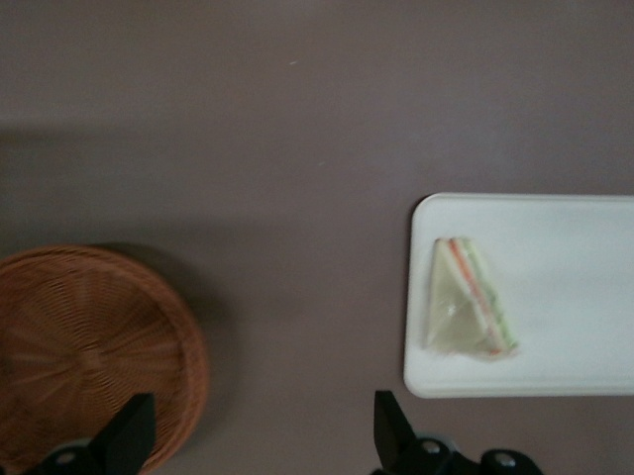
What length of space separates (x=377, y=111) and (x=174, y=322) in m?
0.338

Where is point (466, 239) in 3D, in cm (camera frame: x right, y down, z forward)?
(18.3, -0.3, 47.9)

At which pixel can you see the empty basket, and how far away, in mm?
(88,345), 465 mm

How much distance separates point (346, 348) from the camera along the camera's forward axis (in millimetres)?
497

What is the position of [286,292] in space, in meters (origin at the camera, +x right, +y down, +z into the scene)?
(-0.041, 0.063, 0.483)

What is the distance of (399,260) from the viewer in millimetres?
484

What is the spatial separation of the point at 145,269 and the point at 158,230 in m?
0.064

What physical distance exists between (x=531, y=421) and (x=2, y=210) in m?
0.726

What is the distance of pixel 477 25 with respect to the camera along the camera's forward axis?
0.449m

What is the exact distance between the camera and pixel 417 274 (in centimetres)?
48.3

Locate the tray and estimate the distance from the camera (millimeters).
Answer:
[574, 287], 495 millimeters

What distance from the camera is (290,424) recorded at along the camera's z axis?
1.666ft

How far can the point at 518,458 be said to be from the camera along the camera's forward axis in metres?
0.095

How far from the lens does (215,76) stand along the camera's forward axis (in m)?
0.443

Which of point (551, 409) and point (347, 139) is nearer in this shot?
point (347, 139)

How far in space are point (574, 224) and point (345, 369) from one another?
346 mm

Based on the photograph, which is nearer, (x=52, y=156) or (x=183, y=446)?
(x=52, y=156)

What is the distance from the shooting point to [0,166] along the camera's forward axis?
1.461 feet
